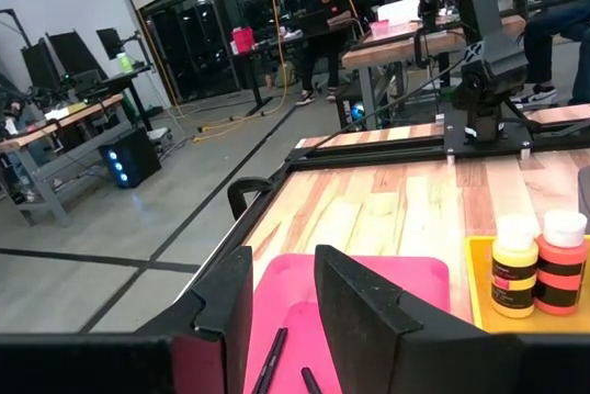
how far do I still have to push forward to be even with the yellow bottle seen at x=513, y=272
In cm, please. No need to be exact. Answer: Approximately 18 cm.
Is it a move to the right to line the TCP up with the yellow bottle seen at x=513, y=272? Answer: Yes.
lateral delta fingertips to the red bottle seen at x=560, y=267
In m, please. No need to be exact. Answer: Right by 0.25 m.
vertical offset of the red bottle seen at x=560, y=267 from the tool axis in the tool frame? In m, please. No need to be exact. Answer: Down by 0.10 m.
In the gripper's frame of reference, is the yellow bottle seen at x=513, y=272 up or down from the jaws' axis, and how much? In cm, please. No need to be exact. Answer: Down by 11 cm.
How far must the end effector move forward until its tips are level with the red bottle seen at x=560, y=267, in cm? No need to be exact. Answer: Approximately 17 cm.
